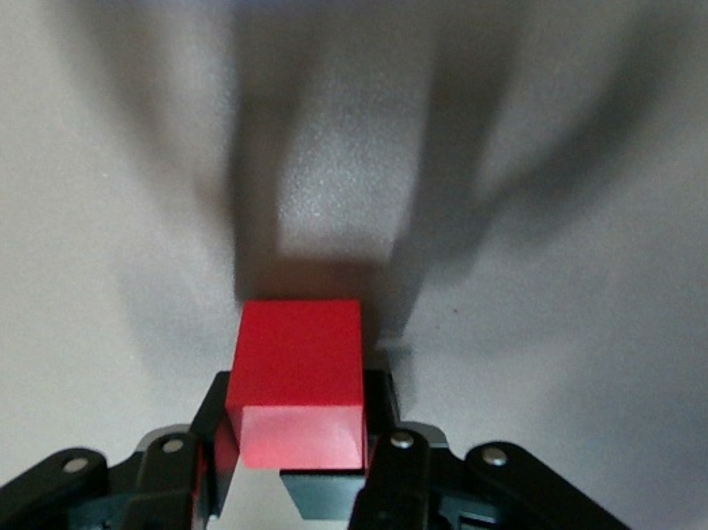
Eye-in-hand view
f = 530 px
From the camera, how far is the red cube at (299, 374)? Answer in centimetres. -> 13.5 cm
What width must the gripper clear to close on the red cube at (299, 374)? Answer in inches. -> 1.3 in
